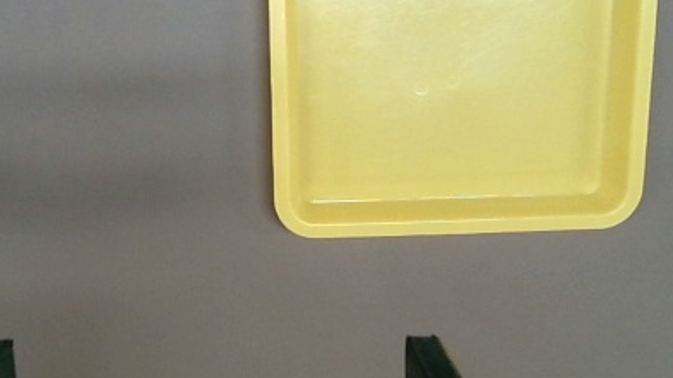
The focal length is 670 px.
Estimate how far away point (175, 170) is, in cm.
61.5
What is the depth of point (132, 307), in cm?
64.0
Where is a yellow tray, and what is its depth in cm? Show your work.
Location: (463, 76)
Opposite edges: (273, 90), (649, 78)
Apparent size = √((649 − 273)² + (90 − 78)²) = 376 px
Physical size ≈ 33.1 cm
Depth = focal length × physical size ÷ apparent size = 670 × 33.1 ÷ 376 = 59.0 cm
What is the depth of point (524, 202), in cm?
61.5
